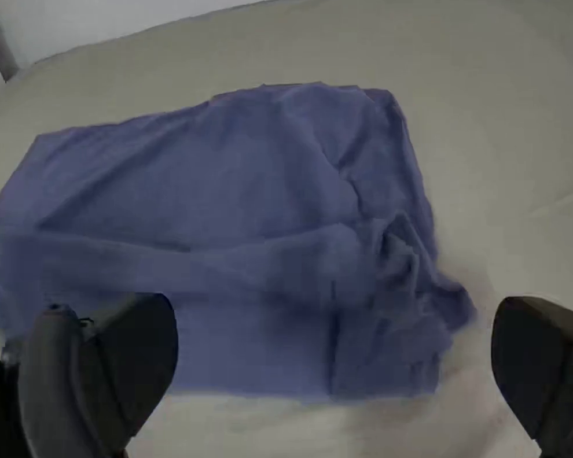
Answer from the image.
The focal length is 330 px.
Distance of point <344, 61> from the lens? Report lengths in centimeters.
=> 42.9
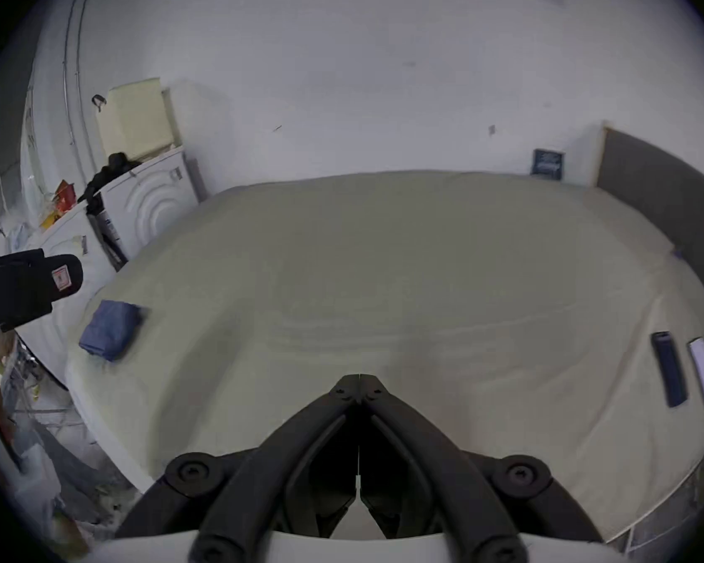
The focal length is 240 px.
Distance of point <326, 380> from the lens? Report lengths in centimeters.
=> 27.6
